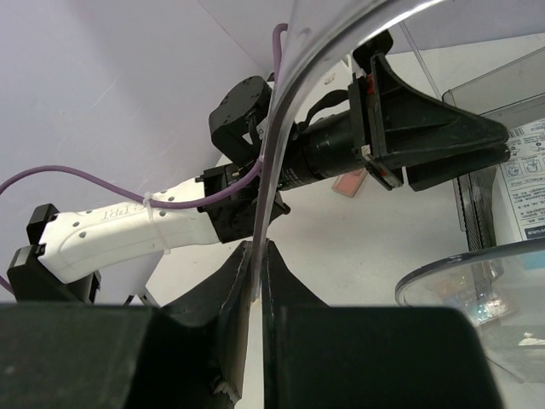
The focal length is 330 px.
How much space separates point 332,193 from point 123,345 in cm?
57.7

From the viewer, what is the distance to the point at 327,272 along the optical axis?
52.5cm

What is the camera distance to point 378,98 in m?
0.27

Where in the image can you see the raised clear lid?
(277, 128)

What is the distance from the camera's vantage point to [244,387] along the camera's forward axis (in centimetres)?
8.9

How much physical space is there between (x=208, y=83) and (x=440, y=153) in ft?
2.55

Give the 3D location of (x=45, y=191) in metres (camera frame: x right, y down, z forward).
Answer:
(-0.501, -0.040, 0.728)

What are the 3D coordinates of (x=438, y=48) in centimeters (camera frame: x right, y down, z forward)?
(29.3, -28.4, 58.4)

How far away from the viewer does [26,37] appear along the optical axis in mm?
654

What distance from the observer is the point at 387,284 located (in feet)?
1.48

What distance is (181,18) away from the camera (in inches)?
32.24

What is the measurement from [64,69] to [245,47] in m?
0.45

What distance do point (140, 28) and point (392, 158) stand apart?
756 mm

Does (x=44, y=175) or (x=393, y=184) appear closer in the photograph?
(x=393, y=184)

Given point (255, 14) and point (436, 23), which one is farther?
point (255, 14)

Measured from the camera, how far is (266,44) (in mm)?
855

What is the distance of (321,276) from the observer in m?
0.53

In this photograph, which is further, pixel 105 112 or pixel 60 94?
pixel 105 112
